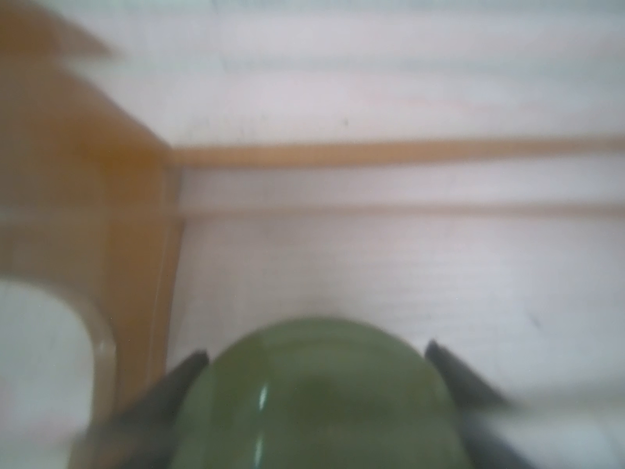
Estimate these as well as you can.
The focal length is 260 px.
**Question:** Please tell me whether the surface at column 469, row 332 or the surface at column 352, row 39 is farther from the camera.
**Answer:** The surface at column 352, row 39

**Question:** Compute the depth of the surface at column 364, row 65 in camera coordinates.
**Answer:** 20.5 cm

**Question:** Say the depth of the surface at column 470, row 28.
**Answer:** 21.8 cm

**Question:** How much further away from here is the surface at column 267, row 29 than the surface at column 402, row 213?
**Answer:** 4.5 cm

